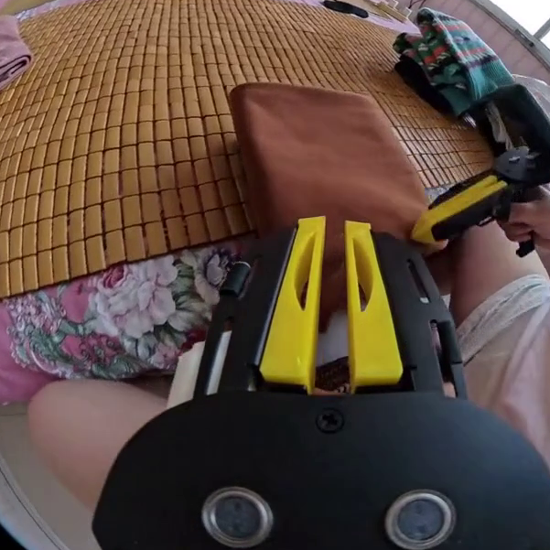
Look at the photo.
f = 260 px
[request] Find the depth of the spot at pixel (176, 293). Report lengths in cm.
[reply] Around 28.4 cm.
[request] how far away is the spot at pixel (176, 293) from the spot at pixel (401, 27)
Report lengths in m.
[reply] Around 1.487 m.
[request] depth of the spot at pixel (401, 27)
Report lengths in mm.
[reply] Around 764 mm.
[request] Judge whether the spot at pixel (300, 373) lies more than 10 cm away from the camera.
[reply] No.
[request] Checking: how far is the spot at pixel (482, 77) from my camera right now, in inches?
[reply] Around 16.1 in.
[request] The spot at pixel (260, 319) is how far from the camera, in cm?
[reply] Around 8.1 cm.
